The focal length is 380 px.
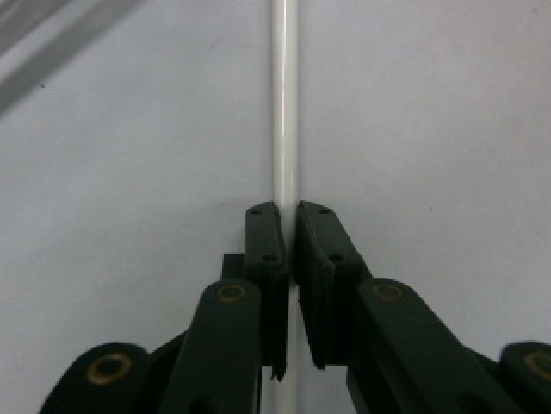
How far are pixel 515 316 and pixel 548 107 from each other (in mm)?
64

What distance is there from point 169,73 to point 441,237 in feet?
0.308

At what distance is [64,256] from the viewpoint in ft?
0.345

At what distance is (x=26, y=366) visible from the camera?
0.105m

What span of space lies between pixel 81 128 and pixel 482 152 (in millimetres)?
119

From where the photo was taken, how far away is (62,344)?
4.18 inches

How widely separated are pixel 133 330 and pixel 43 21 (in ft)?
0.303

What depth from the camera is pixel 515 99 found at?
0.115 m

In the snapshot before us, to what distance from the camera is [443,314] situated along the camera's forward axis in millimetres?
116

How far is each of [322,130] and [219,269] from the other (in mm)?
51

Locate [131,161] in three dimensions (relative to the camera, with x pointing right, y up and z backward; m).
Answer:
(-0.042, 0.013, -0.106)

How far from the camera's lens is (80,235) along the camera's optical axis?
0.346 ft

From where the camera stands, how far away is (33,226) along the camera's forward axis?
0.342 feet

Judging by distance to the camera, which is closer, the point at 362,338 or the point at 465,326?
the point at 362,338

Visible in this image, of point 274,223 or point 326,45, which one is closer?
point 274,223

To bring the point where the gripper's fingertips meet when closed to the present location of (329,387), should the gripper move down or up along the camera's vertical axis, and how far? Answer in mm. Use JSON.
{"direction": "down", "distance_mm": 40}

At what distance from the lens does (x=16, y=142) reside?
0.103m

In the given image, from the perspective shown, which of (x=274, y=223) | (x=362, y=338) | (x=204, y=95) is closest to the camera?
(x=362, y=338)

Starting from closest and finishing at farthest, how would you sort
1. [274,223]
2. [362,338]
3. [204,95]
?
[362,338]
[274,223]
[204,95]

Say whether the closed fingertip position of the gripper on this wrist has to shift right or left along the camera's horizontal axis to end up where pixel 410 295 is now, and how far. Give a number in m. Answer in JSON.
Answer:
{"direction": "right", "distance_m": 0.020}

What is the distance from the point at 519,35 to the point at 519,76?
0.040 ft

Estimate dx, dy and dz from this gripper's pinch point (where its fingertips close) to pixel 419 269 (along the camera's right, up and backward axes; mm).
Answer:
(40, -12, -1)

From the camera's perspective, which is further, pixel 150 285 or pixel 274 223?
pixel 150 285

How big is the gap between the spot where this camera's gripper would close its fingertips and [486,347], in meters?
0.071

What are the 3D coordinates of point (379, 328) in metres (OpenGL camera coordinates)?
(0.016, -0.019, -0.060)

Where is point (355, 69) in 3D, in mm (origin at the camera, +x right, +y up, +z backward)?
(23, 40, -111)

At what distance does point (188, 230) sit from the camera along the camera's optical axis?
10.8cm
